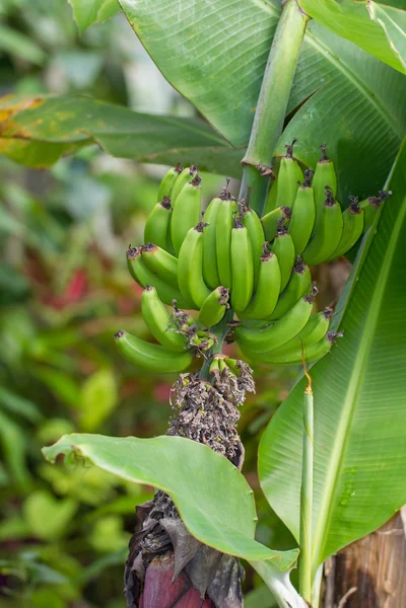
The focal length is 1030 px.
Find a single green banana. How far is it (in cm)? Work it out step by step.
Position in the image: (211, 240)
Opposite edges: (209, 286), (227, 182)
Apparent span = sqrt((227 - 209)^2 + (286 - 182)^2) = 106 px
Actual span: about 13.9 cm
Depth = focal length * actual span / apparent span = 1030 * 13.9 / 106 = 135.1 cm
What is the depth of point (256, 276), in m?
1.356
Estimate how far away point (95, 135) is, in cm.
168.9
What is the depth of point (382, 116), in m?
1.532
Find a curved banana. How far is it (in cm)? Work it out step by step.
Position in the image: (225, 238)
Opposite edges: (224, 286), (226, 192)
Apparent span = sqrt((226 - 224)^2 + (286 - 192)^2) = 94 px
Actual span: about 12.3 cm
Depth = focal length * actual span / apparent span = 1030 * 12.3 / 94 = 134.8 cm
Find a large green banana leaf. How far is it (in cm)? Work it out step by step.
Position in the image: (185, 484)
Opposite edges: (65, 436), (296, 551)
Apparent span = sqrt((296 - 65)^2 + (551 - 436)^2) = 258 px
Actual span: about 30.2 cm
Depth = focal length * actual span / apparent span = 1030 * 30.2 / 258 = 120.6 cm
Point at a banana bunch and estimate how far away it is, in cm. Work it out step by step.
Position in the image: (240, 268)
Opposite edges: (118, 343), (382, 191)
Apparent span = sqrt((382 - 118)^2 + (343 - 191)^2) = 305 px
Actual span: about 40.5 cm
Depth = focal length * actual span / apparent span = 1030 * 40.5 / 305 = 136.8 cm
